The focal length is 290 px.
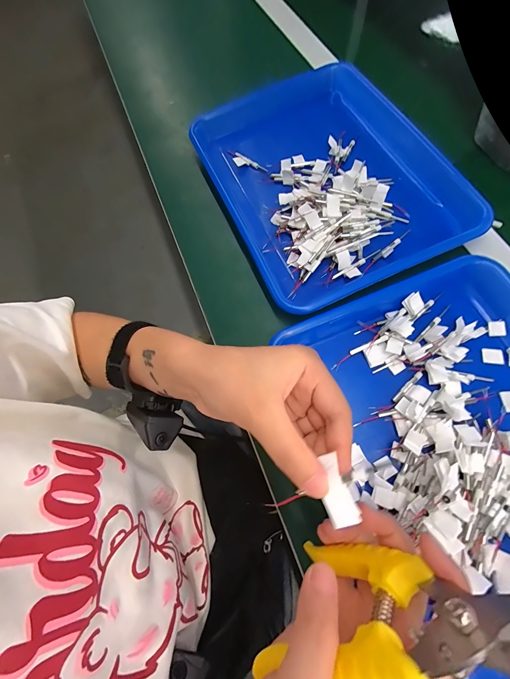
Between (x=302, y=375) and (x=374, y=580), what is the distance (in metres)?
0.116

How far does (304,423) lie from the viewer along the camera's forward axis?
20.5 cm

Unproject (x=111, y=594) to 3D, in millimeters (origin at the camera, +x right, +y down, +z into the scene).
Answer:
(-91, 161, 182)

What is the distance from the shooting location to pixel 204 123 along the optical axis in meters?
0.401

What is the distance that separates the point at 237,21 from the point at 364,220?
100.2 cm

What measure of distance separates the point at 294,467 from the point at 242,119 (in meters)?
0.466

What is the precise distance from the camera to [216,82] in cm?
97.7

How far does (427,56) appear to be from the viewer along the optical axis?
126.8 cm

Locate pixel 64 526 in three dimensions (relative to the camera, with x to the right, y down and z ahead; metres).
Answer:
(-0.112, 0.110, 0.169)

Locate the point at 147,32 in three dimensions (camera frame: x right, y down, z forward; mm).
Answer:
(-283, -812, 758)

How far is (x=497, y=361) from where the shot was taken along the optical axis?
27.2 centimetres

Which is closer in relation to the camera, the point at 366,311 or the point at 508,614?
the point at 508,614

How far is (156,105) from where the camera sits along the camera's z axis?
473 millimetres

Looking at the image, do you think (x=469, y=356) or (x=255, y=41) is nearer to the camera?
(x=469, y=356)

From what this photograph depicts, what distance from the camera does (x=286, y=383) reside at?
0.176 meters

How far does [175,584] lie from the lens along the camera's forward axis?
21.8cm

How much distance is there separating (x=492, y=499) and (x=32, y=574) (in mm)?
297

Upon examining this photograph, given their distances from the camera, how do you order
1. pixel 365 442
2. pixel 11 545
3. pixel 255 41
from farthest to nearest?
pixel 255 41
pixel 365 442
pixel 11 545

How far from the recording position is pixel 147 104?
472 mm

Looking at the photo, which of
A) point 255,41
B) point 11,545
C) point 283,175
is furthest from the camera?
point 255,41

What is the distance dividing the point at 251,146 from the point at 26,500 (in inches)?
19.19

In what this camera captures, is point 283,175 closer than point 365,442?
No

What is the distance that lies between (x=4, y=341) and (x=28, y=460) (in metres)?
0.084
